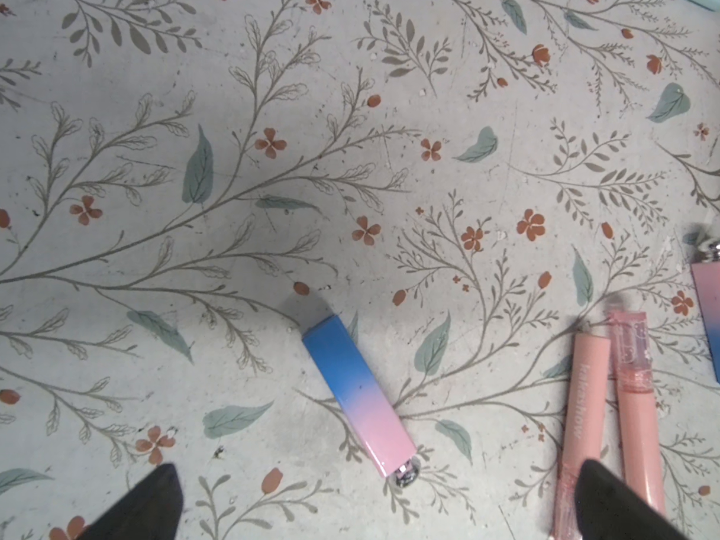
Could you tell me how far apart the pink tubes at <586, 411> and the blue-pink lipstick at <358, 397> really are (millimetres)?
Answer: 118 mm
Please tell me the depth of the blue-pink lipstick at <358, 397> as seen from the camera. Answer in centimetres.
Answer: 17.6 cm
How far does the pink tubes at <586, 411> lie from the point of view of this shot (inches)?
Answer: 7.8 in
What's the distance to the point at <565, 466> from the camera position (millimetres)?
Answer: 202 mm
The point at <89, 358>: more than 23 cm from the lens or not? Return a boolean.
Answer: false
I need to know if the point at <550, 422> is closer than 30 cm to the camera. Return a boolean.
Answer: true
